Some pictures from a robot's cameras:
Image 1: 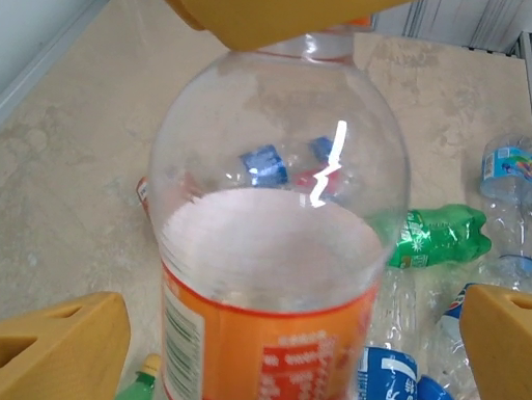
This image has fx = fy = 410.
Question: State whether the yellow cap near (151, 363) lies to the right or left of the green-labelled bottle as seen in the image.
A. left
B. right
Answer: A

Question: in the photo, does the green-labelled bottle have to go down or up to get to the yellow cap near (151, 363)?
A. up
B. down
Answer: B

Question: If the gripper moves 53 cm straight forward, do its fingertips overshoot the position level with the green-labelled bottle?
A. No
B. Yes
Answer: B

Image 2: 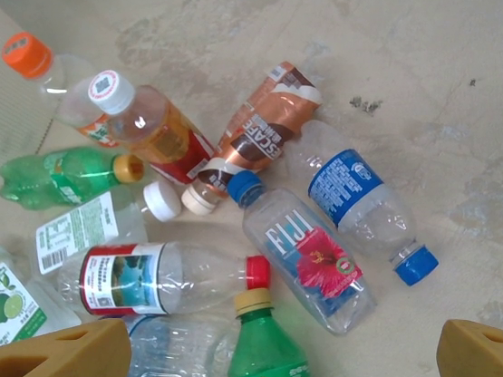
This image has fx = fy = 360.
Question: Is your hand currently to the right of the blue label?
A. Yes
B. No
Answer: B

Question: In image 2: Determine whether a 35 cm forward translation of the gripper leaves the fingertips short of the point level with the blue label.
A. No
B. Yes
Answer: A

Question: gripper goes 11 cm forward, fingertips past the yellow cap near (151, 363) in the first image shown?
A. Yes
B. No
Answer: B

